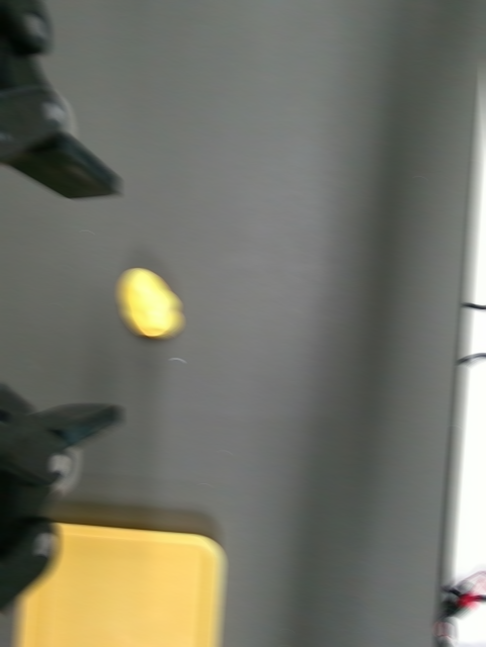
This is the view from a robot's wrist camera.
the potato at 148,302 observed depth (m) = 0.496
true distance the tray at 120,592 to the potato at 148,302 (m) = 0.407
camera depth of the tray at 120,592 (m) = 0.542
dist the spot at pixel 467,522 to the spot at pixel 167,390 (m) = 0.461
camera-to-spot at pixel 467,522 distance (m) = 0.548
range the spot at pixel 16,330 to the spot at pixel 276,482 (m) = 0.424
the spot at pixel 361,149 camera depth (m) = 0.547
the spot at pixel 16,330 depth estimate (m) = 0.548
